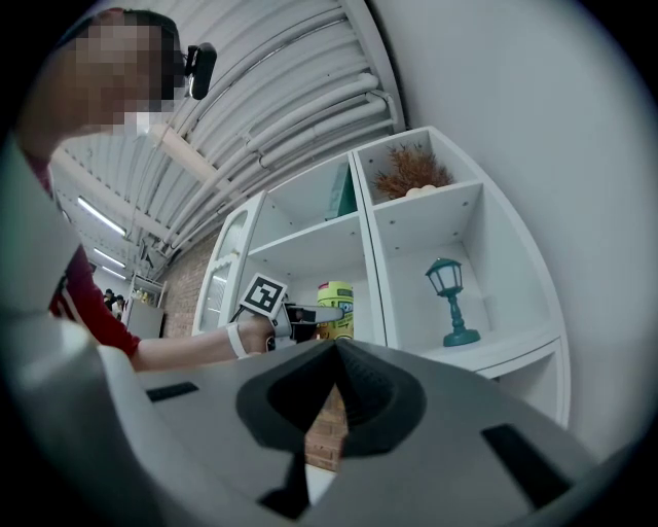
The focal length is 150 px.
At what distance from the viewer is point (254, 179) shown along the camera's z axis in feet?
4.009

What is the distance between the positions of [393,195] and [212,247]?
1.910 meters

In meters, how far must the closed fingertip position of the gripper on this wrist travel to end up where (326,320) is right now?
0.169

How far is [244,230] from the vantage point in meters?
0.536

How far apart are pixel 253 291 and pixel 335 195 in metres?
0.322

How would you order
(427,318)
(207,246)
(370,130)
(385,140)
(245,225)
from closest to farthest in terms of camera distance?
1. (427,318)
2. (385,140)
3. (245,225)
4. (370,130)
5. (207,246)

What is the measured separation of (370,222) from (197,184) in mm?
2395

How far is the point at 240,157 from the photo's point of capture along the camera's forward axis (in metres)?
0.993

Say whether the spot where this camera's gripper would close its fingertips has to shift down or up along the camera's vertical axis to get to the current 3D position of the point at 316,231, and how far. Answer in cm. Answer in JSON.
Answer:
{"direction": "up", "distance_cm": 13.2}

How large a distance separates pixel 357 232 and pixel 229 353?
0.383m

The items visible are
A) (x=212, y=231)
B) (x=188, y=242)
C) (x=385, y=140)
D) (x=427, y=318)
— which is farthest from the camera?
(x=188, y=242)

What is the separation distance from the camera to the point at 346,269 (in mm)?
575

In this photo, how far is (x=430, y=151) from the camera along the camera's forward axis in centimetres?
43.6

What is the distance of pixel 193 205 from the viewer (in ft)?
4.377

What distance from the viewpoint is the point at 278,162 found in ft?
3.554

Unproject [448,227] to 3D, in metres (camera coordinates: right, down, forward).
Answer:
(0.325, -0.095, 0.374)

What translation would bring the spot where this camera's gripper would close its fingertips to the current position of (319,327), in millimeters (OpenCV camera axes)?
(-21, 78, 187)

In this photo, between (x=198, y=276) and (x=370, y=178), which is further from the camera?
(x=198, y=276)

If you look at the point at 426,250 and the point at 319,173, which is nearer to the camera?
the point at 426,250

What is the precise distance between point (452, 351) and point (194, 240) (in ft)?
9.730

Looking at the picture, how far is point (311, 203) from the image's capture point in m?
0.691

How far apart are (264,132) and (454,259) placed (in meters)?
1.333

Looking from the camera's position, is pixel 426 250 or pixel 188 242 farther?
pixel 188 242

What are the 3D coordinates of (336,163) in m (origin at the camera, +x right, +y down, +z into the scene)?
(0.013, -0.371, 0.527)

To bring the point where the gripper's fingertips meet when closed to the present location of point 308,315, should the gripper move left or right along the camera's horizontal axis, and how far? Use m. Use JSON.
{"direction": "left", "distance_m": 0.035}

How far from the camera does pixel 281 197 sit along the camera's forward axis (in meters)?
0.655

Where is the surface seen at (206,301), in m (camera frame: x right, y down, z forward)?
(-0.496, 0.153, 0.498)
